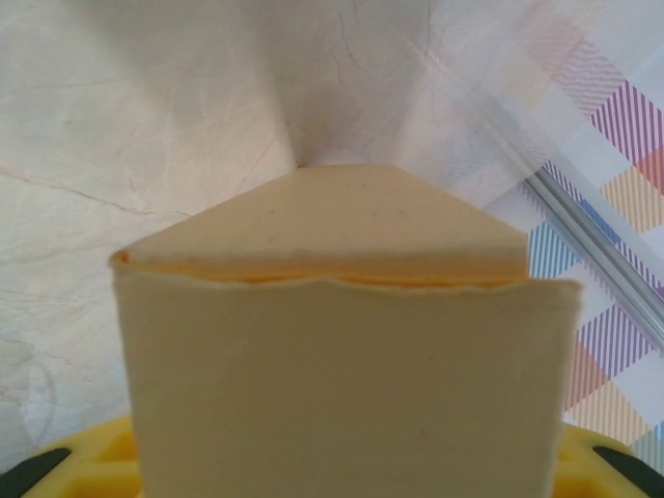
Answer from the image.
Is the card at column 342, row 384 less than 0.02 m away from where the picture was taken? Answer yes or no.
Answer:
no
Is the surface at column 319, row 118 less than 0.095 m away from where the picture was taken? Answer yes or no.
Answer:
no
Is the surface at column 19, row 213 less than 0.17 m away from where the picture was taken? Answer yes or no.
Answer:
yes
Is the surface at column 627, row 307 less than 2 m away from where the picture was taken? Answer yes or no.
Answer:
yes
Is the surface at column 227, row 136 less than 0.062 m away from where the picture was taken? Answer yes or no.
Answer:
no
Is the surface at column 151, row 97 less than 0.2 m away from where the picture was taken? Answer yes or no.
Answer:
yes
